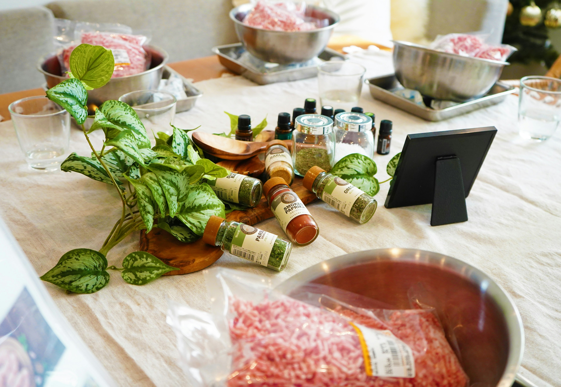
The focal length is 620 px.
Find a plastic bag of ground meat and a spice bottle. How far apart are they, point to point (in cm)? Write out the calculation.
Plastic bag of ground meat: pixel (472, 46), depth ≈ 121.8 cm
Spice bottle: pixel (247, 242), depth ≈ 82.3 cm
Offset in the image plane ≈ 55.1 cm
Depth offset = 121.8 − 82.3 = 39.5 cm
Straight-line distance = √(offset in the image plane² + depth offset²) = √(55.1² + 39.5²) = 67.8 cm
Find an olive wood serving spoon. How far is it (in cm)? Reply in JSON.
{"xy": [229, 146], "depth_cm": 97.9}
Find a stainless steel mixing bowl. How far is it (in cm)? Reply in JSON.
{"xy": [114, 83], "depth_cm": 110.6}
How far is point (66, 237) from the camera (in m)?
0.890
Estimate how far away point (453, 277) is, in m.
0.691
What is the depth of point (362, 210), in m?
0.912
